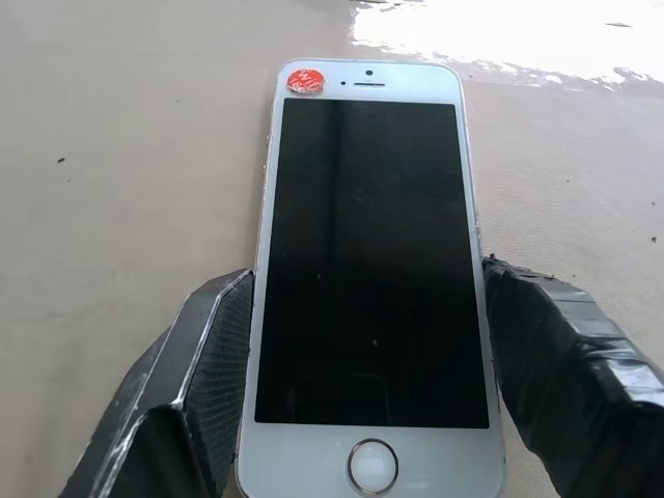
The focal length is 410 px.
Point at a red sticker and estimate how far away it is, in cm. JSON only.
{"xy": [304, 79], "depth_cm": 12.8}
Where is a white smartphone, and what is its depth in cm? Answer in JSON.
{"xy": [369, 280], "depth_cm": 10.2}
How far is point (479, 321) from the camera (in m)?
0.097
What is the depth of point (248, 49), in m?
0.153
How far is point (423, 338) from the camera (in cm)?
9.6
